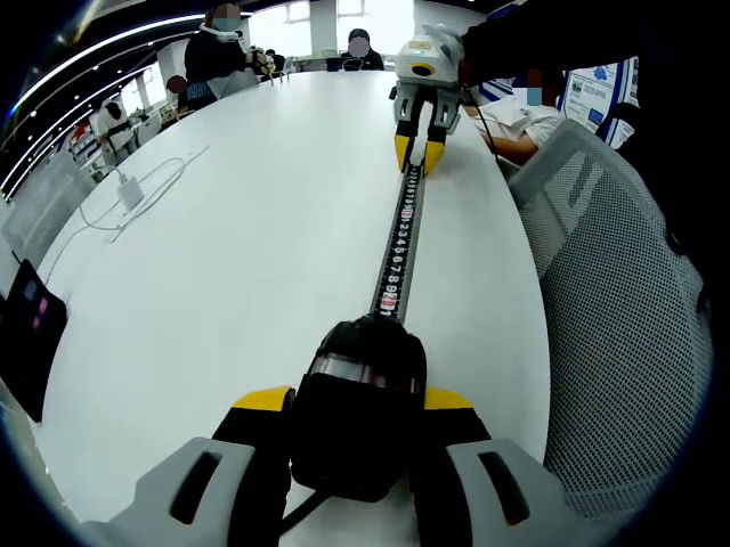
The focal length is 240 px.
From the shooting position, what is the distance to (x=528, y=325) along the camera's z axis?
0.174 meters

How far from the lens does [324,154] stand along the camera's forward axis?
336 millimetres

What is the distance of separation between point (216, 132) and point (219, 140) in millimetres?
98

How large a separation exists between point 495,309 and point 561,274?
0.124m

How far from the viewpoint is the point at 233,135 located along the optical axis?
0.435m

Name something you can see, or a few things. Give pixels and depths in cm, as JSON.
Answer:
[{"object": "black tape measure case", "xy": [359, 393], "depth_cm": 7.4}]

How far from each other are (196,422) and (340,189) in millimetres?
279

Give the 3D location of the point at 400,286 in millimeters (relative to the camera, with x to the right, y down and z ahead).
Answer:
(33, 8, 195)

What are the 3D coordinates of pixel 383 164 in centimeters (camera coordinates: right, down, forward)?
(3.4, -16.0, 31.6)

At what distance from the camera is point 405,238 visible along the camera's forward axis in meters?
0.226

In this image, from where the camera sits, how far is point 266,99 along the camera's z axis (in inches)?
25.97

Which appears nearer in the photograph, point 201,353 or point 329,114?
point 201,353

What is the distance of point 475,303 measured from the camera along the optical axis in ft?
0.615

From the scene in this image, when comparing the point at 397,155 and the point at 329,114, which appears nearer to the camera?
the point at 397,155

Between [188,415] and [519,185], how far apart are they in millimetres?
473

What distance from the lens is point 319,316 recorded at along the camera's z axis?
181 mm

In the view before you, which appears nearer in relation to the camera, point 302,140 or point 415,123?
point 415,123

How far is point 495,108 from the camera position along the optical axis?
2.592 ft
